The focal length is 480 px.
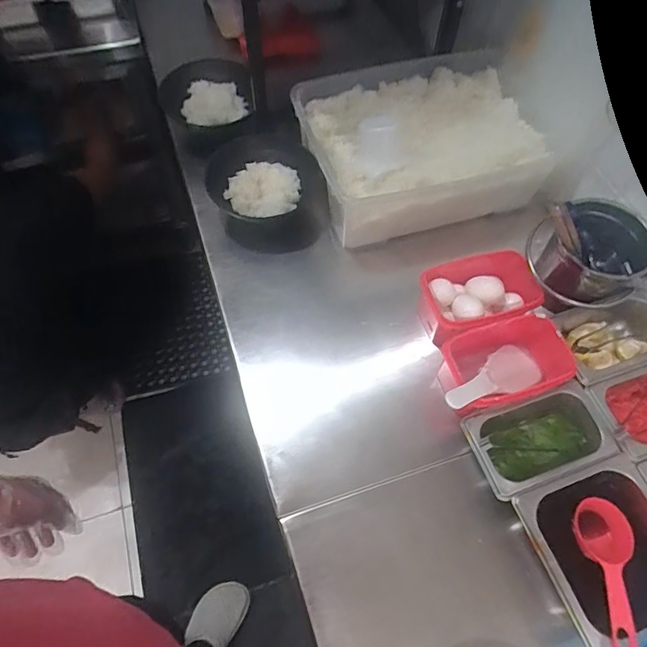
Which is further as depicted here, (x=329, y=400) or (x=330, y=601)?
(x=329, y=400)

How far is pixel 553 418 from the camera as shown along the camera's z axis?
643mm

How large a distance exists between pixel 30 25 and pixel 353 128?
790 millimetres

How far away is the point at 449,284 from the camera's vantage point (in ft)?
2.320

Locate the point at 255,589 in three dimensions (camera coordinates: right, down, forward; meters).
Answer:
(-0.176, 0.686, 1.239)

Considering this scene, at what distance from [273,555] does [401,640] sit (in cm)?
80.6

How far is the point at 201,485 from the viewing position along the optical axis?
1328 mm

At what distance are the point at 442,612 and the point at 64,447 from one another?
1168mm

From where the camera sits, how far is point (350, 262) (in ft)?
2.551

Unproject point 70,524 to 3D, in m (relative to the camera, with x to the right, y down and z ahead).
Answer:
(-0.338, 0.268, 0.642)

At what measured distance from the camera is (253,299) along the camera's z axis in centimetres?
74.9

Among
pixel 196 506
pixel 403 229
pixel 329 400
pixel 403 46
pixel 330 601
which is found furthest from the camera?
pixel 196 506

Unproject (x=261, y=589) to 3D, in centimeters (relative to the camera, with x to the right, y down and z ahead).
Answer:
(-15.9, 68.9, 124.2)

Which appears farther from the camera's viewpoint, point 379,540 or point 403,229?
point 403,229

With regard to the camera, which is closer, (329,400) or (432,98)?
(329,400)

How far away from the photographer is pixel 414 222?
0.775m

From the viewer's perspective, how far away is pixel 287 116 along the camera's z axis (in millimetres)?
855

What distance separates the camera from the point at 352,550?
590 millimetres

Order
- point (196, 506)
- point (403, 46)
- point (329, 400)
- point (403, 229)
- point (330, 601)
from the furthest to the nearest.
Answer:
point (196, 506), point (403, 46), point (403, 229), point (329, 400), point (330, 601)

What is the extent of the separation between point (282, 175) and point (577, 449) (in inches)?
23.54

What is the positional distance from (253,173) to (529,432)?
1.872 ft

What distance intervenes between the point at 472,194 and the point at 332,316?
11.68 inches

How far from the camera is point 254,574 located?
4.128 ft
